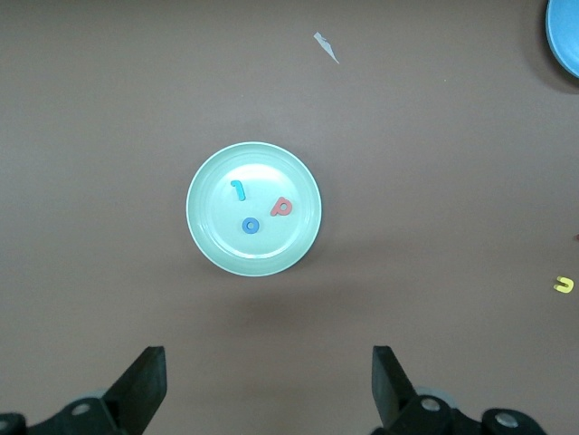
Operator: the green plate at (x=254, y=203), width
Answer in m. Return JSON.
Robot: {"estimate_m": 0.197}
